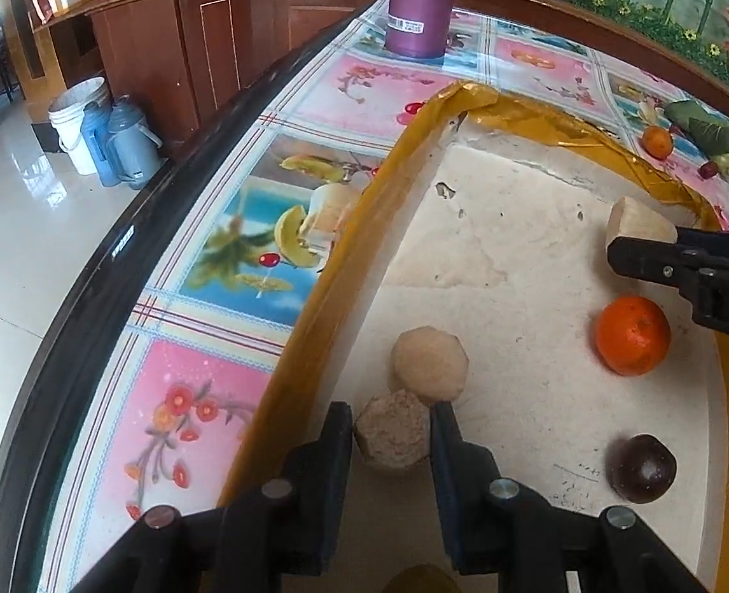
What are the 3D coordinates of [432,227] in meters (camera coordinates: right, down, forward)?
(0.033, -0.034, 0.187)

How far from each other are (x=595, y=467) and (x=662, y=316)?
0.072 metres

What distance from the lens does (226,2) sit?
94.6cm

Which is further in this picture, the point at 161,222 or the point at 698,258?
the point at 161,222

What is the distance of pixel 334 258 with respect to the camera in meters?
0.117

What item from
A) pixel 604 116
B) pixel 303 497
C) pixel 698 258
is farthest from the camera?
pixel 604 116

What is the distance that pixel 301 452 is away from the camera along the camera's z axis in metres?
0.094

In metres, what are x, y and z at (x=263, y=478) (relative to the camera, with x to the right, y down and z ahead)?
(-0.028, 0.049, 0.096)

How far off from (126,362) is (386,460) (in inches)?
4.51

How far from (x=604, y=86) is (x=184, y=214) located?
1.487 ft

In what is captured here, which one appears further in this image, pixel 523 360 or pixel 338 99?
pixel 338 99

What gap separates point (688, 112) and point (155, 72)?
4.860ft

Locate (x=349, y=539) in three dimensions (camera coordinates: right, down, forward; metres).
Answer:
(-0.006, 0.079, 0.110)

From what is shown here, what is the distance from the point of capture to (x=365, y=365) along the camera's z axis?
0.145 metres

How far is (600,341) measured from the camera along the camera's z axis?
0.473ft

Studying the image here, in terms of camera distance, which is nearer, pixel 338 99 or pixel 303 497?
pixel 303 497

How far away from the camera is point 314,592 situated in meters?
0.099

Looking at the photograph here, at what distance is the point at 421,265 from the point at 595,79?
1.271 ft

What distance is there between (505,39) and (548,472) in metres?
0.463

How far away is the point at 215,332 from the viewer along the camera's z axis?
15.3 centimetres

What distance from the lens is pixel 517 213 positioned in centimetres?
19.7

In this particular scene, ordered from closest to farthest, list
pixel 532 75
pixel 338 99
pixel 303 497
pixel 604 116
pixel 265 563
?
pixel 265 563, pixel 303 497, pixel 338 99, pixel 604 116, pixel 532 75

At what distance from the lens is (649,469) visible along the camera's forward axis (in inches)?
4.08
